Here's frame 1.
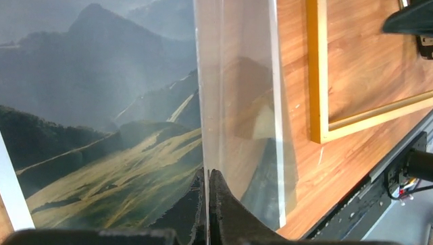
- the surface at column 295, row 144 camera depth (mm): 409
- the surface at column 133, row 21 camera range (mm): 243
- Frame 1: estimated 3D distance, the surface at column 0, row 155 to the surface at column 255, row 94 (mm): 249
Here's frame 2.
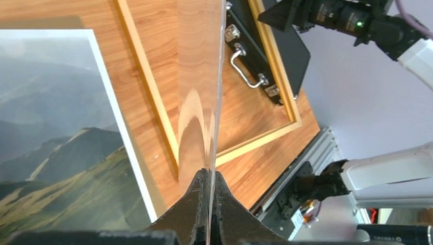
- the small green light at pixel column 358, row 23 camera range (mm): 532
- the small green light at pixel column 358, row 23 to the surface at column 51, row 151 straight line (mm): 543
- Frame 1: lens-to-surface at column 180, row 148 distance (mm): 289
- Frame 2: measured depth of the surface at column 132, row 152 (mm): 474
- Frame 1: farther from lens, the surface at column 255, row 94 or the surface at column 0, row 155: surface at column 255, row 94
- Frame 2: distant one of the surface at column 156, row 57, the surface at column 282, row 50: surface at column 282, row 50
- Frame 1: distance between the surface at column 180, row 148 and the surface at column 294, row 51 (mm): 199
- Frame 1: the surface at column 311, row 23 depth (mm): 381
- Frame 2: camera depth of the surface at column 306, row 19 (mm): 577
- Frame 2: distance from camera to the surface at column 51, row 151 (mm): 391
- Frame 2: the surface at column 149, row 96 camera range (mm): 520
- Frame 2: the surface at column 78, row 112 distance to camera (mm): 428
